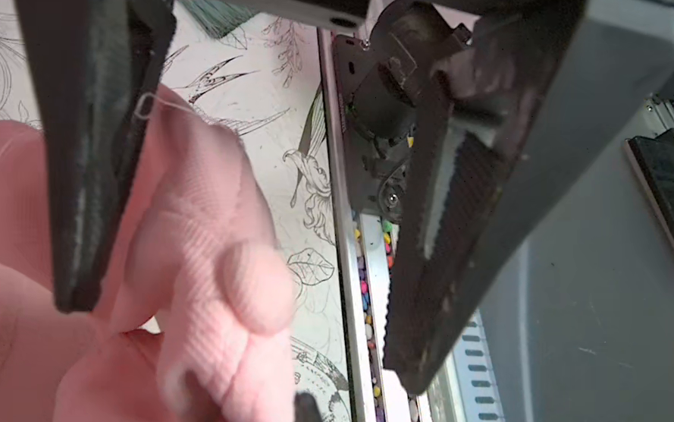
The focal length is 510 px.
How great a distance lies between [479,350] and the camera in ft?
1.541

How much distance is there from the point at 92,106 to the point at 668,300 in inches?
26.37

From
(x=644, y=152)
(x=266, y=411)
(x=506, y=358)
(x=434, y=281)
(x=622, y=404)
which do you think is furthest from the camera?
(x=644, y=152)

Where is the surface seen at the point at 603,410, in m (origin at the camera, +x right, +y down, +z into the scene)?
(0.229, 0.158, 0.507)

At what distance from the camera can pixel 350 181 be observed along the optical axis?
1.563 feet

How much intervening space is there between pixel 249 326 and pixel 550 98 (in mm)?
60

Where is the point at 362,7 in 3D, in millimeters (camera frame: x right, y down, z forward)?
(6, -47, 122)

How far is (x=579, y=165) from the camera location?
0.305 ft

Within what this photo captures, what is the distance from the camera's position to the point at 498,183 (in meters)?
0.096

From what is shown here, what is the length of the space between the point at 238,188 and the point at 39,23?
44 mm

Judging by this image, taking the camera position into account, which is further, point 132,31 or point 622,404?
point 622,404

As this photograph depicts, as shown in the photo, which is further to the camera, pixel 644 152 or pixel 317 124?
pixel 644 152

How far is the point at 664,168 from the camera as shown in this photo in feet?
2.274

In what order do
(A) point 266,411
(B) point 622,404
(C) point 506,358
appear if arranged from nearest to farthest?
(A) point 266,411
(C) point 506,358
(B) point 622,404

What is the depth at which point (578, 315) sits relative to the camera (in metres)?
0.542

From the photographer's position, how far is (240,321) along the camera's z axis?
8.6 cm

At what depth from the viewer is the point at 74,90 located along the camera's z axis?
82mm

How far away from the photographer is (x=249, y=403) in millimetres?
83

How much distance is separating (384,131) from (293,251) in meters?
0.146

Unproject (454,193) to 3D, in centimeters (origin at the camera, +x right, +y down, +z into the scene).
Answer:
(2.4, -0.4, 11.0)

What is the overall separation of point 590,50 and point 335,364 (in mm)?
352

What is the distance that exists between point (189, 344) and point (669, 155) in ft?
2.551

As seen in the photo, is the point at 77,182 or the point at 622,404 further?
the point at 622,404
